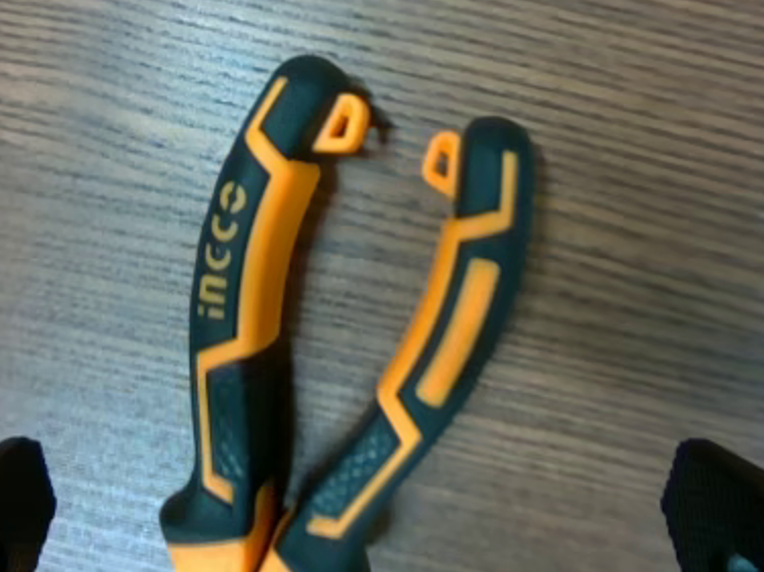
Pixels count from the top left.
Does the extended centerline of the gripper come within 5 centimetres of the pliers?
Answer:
Yes
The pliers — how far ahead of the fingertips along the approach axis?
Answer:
1.3 centimetres
